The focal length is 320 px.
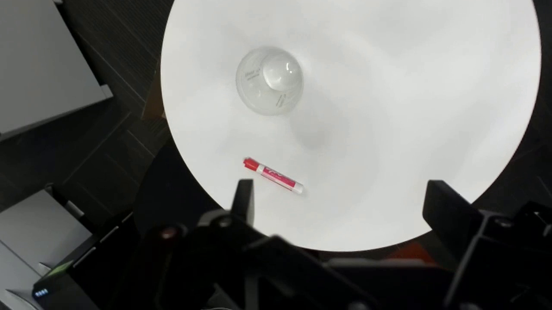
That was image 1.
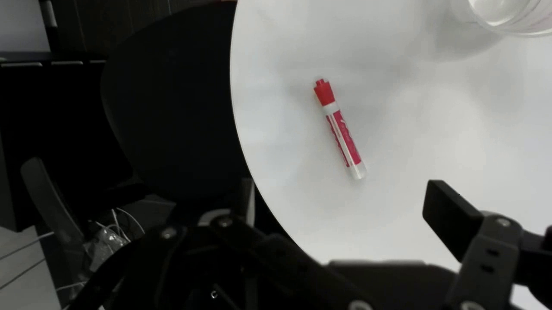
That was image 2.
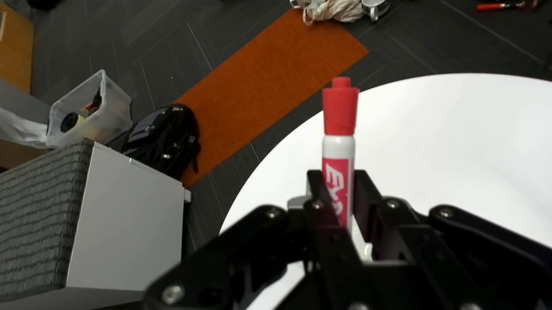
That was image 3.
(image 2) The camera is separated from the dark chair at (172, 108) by 719 millimetres.
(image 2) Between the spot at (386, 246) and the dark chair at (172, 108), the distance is 544 millimetres.
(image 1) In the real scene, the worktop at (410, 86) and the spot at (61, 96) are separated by 1159 millimetres, point to point.
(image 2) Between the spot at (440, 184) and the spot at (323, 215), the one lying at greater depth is the spot at (323, 215).
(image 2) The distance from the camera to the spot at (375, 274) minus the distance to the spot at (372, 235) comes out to -300 millimetres.
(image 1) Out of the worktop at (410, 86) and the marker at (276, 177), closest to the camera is the worktop.
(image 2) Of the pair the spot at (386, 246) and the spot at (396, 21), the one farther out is the spot at (386, 246).
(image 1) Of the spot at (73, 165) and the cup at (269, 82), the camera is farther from the spot at (73, 165).
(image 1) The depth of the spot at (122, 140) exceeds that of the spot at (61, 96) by 300 millimetres.
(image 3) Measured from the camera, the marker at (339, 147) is 153 millimetres away.
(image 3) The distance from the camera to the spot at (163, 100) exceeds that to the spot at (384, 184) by 1505 millimetres.
